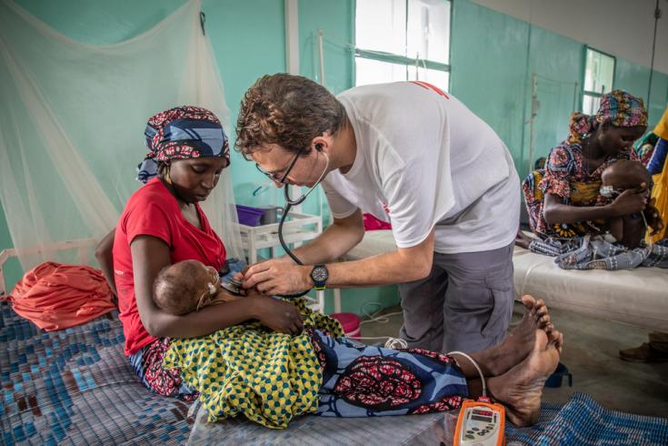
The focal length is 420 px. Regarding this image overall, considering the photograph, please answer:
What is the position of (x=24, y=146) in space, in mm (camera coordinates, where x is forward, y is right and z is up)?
(1867, -1368, 335)

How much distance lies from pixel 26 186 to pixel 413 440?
6.28 feet

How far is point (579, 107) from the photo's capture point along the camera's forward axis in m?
5.98

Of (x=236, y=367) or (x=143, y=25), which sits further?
(x=143, y=25)

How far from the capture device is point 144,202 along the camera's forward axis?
1.36m

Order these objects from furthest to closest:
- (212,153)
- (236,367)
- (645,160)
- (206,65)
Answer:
(645,160), (206,65), (212,153), (236,367)

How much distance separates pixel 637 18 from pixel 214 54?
7325 millimetres

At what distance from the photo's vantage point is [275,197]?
3049 mm

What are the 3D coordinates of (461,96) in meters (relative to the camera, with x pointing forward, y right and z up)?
(4.24, 1.27, 1.27)

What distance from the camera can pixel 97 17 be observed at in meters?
2.21

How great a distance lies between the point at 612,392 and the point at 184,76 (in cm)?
296

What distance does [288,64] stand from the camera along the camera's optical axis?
2.97 m

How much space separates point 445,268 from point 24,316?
1.80 metres

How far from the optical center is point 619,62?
6605 mm

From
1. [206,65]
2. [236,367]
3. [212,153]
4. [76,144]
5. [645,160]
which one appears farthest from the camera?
[645,160]

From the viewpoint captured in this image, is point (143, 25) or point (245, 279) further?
point (143, 25)

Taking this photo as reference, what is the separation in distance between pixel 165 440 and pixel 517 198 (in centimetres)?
128

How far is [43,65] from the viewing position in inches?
74.9

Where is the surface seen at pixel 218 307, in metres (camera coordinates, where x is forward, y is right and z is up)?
(1.30, -0.36, -0.26)

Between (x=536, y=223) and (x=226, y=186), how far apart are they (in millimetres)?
1968

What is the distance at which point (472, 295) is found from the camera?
135 cm

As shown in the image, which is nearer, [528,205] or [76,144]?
[76,144]

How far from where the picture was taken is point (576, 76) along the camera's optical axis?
5.82 m
